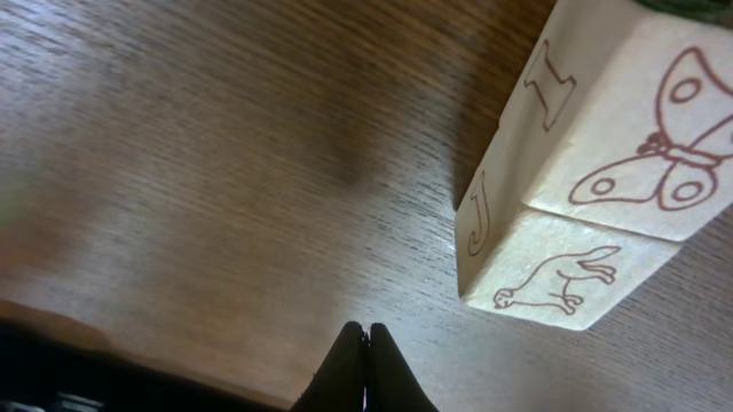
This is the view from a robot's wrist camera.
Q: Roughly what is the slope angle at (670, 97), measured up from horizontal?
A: 0 deg
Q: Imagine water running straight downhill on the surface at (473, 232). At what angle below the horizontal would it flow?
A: 89 deg
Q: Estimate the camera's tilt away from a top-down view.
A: 41 deg
